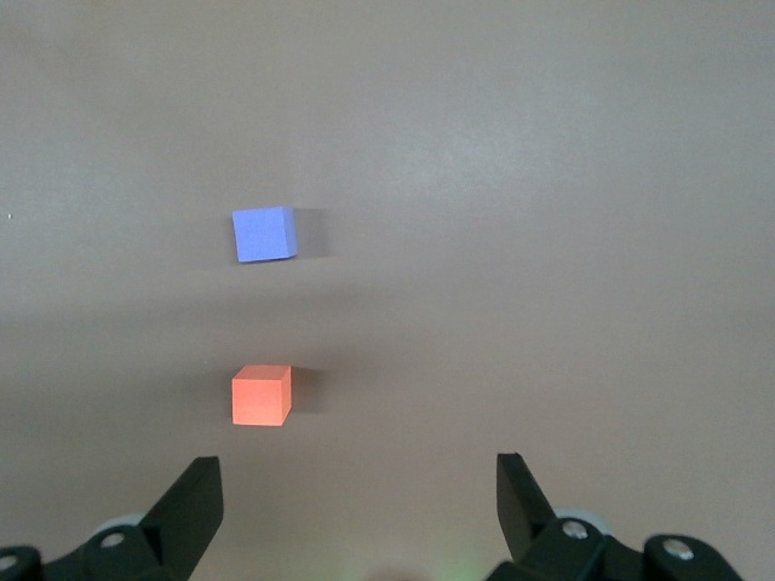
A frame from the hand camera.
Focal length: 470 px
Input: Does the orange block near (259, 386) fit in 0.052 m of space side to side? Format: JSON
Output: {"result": false}
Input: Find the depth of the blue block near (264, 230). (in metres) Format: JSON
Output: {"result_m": 0.547}
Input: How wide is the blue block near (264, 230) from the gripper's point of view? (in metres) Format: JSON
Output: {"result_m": 0.071}
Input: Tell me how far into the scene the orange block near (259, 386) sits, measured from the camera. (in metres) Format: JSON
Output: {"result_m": 0.580}
